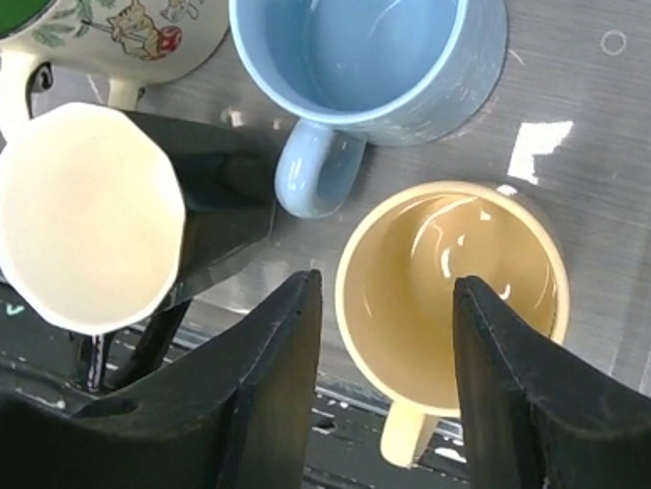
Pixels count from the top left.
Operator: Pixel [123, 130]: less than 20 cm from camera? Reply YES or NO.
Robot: NO
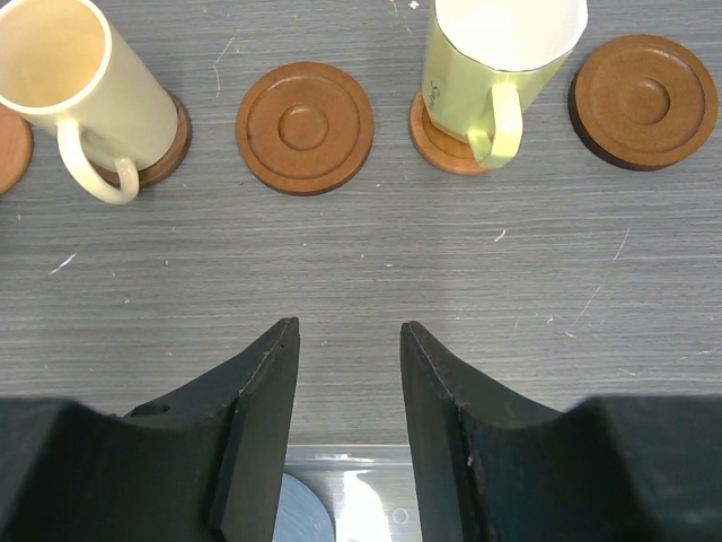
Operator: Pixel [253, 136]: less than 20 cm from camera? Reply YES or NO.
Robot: NO
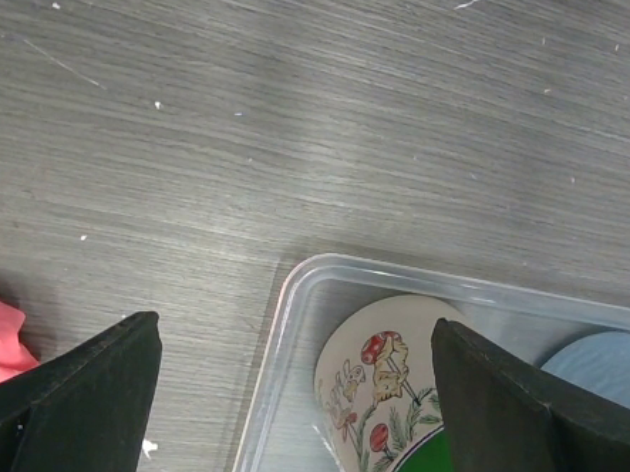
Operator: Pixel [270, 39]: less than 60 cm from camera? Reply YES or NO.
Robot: YES
